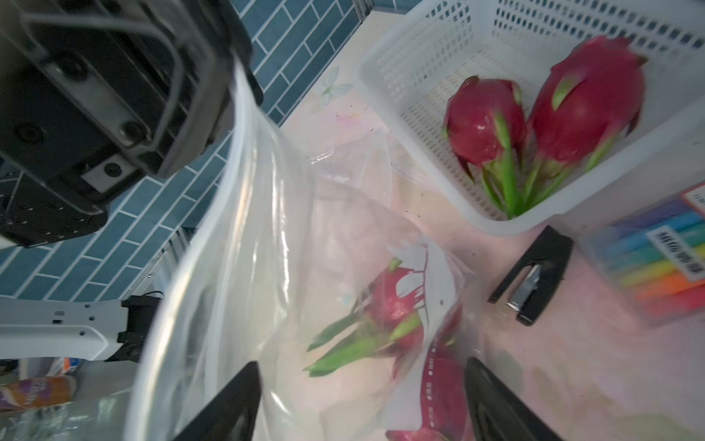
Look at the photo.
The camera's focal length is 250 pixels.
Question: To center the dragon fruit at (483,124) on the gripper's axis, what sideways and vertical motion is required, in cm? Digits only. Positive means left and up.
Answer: [-15, 6]

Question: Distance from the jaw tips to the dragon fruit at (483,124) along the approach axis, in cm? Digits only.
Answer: 25

